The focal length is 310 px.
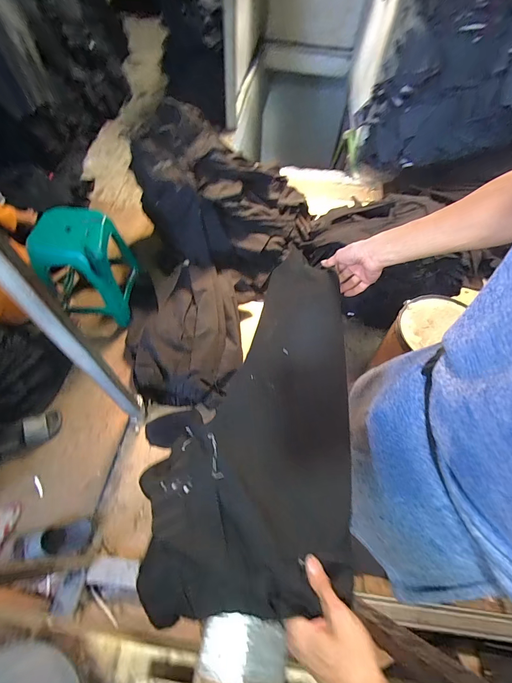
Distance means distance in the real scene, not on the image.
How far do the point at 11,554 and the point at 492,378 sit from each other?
1533 mm

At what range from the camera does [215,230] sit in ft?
5.693

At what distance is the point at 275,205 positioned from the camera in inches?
74.16

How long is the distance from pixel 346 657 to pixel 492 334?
1.084 feet

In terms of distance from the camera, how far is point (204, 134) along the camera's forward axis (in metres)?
1.637

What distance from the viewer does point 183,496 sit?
0.422m

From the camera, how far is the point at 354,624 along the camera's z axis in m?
0.318

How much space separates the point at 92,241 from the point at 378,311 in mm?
1317

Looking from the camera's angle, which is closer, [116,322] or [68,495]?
[68,495]

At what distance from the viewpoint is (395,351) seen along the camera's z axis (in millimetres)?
1137

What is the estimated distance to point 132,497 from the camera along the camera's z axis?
1.231 m

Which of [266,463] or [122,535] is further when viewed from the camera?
[122,535]

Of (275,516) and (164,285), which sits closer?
(275,516)

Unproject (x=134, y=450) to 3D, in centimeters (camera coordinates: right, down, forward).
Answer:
(-52.0, 47.0, 133.8)

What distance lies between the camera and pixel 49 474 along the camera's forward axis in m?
1.259

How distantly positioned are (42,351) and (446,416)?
153.8cm

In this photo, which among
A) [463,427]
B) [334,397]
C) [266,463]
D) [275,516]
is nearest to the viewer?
[463,427]

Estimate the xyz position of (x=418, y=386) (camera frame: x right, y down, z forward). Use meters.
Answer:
(0.195, 0.054, 0.374)

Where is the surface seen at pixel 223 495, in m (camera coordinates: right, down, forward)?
(-0.042, 0.201, 0.407)

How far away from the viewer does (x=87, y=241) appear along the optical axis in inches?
53.42

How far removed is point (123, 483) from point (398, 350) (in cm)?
119.8

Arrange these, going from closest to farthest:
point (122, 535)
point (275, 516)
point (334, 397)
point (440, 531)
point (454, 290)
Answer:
point (440, 531), point (275, 516), point (334, 397), point (122, 535), point (454, 290)

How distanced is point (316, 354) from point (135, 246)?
1554mm
